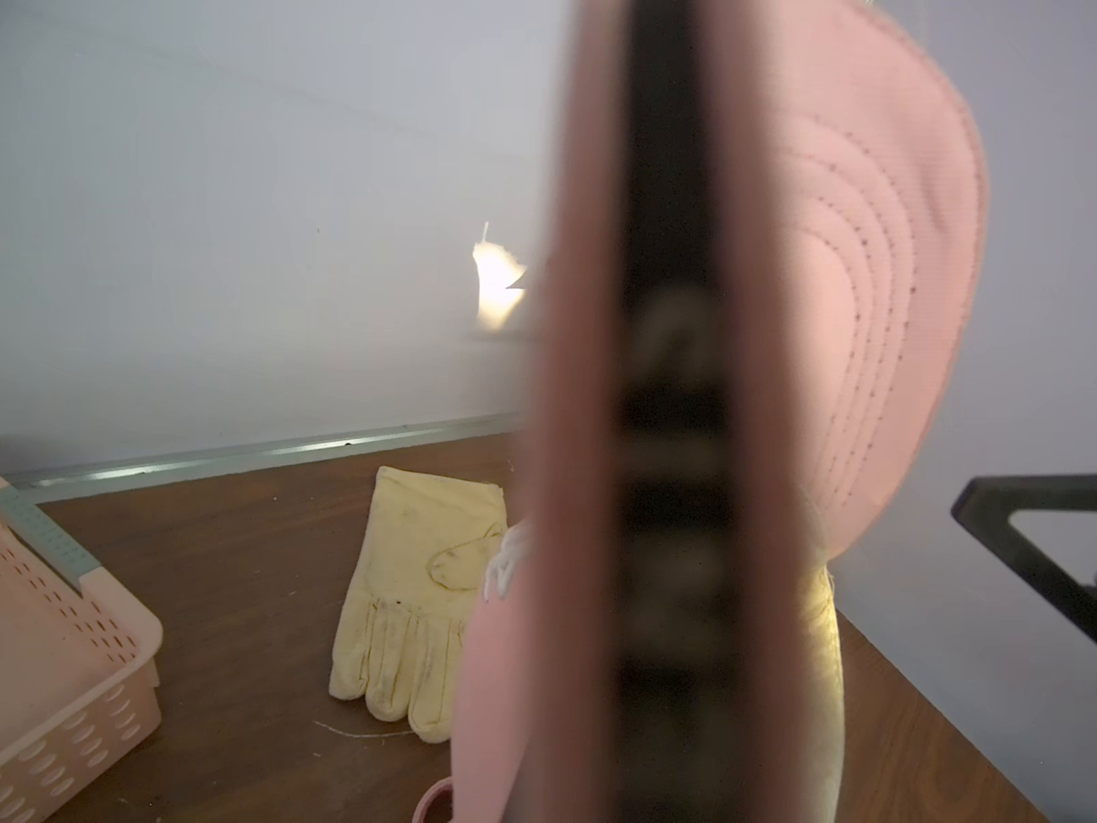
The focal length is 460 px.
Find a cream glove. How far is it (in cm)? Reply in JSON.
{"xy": [434, 533], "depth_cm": 43.7}
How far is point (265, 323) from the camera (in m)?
0.39
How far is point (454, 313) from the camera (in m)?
0.49
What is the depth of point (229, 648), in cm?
32.1
